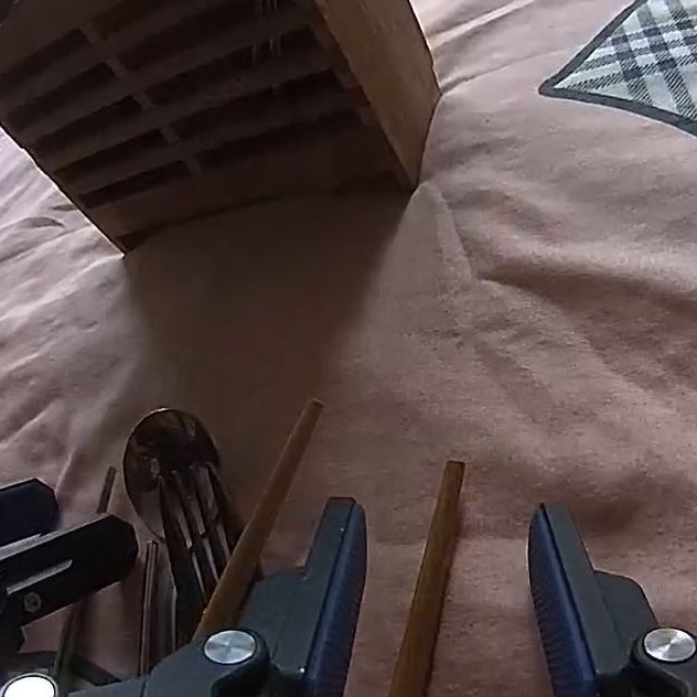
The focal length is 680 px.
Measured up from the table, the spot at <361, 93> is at 0.037 metres.
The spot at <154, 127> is 0.051 metres above the table.
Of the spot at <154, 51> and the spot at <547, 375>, the spot at <547, 375> is lower.
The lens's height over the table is 0.127 metres.
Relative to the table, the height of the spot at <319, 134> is 0.027 metres.
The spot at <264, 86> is 0.050 metres above the table.
